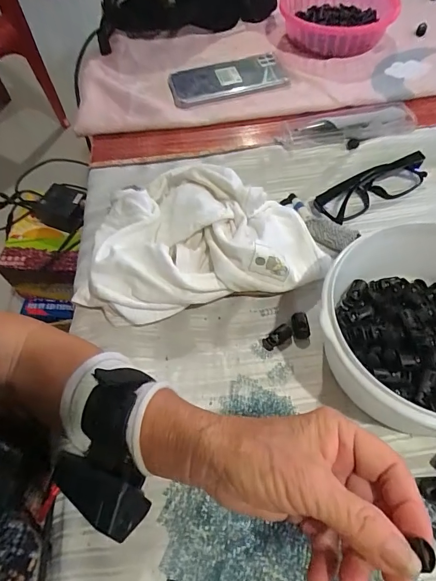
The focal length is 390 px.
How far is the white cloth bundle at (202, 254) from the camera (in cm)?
38.2
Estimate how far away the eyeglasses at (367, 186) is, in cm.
41.5
